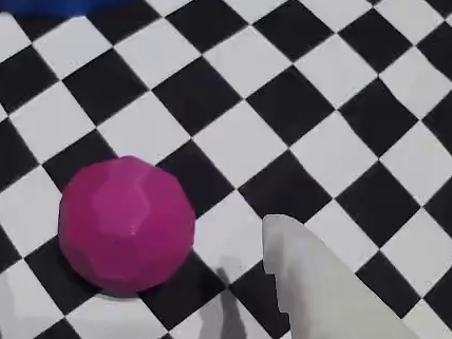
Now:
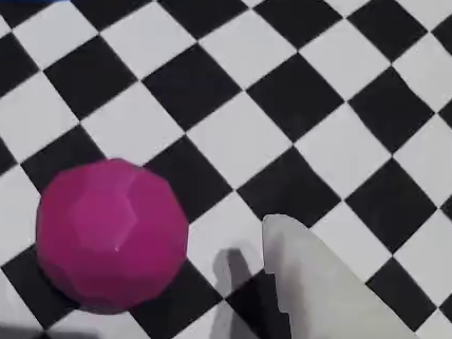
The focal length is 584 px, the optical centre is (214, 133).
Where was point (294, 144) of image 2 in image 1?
[289, 147]
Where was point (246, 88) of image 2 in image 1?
[246, 97]
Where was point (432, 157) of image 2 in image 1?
[415, 160]
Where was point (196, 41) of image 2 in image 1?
[201, 54]
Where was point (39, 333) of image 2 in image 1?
[59, 319]
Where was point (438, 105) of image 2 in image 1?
[422, 112]
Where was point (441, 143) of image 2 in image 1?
[425, 147]
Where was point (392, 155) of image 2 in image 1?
[378, 159]
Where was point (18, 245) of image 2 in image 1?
[40, 238]
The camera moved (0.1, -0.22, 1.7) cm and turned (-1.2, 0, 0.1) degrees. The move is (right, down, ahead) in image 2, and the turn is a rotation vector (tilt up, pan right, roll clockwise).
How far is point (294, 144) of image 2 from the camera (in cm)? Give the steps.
Same point in image 1: (289, 147)
Lens distortion: small
Without the rotation = (289, 147) rotated by (1.2, 0, -0.1) degrees = (289, 135)
Disparity in y = 135 - 144 = -9 px, too small to triangulate
Depth ≈ 15.2 cm
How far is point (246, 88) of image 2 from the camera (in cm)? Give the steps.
Same point in image 1: (246, 97)
Lens distortion: small
Without the rotation = (246, 97) rotated by (1.2, 0, -0.1) degrees = (246, 85)
Disparity in y = 85 - 88 = -3 px, too small to triangulate
Depth ≈ 15.8 cm
